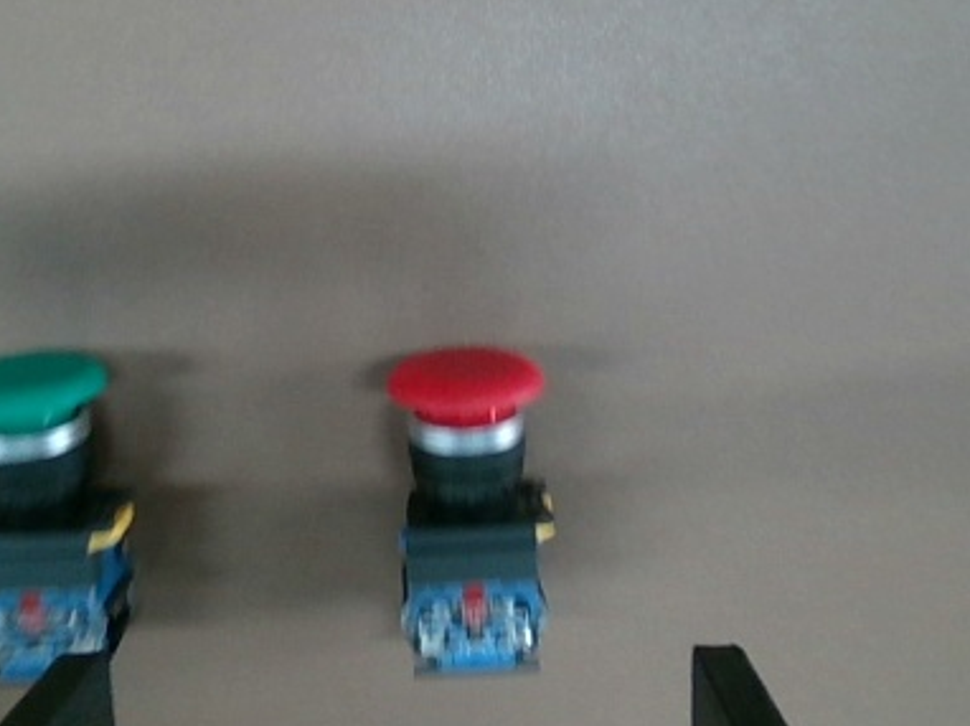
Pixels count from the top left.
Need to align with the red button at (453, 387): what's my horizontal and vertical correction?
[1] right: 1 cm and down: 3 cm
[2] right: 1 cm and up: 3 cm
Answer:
2
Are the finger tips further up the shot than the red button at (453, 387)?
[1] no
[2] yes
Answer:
1
